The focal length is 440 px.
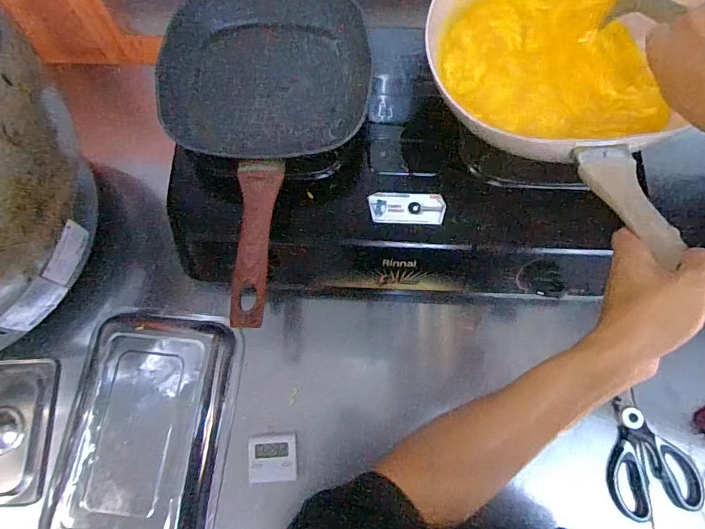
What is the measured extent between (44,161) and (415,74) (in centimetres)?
42.3

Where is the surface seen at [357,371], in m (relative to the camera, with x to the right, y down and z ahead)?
(0.006, 0.148, 0.613)

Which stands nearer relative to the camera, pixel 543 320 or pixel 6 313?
pixel 6 313

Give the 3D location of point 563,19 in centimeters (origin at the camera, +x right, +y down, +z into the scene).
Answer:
(24.9, -29.1, 53.3)

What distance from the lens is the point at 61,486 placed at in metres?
0.48

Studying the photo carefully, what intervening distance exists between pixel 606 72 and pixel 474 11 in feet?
0.56

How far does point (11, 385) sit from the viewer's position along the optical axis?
0.53m

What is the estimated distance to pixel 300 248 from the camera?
55.9cm

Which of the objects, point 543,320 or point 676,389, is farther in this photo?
point 676,389

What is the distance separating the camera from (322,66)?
1.830 feet

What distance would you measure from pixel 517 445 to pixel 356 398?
29.7 centimetres

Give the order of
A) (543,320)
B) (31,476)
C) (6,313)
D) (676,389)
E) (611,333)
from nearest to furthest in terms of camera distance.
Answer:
(611,333), (6,313), (31,476), (543,320), (676,389)

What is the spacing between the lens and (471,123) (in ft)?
1.50

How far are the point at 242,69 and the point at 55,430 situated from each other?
0.49m

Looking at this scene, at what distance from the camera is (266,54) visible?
553mm

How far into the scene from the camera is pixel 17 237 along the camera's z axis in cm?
39.9

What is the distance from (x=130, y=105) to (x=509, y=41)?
68.6 centimetres

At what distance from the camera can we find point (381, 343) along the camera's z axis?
2.048 feet

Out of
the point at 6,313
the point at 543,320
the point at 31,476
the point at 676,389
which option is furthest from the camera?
the point at 676,389

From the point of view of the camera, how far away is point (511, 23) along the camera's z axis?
53.8 cm

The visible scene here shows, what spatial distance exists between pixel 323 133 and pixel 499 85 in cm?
20.8

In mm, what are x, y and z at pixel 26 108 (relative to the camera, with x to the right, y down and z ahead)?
(-305, -146, 404)

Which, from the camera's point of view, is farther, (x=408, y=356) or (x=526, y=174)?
(x=408, y=356)
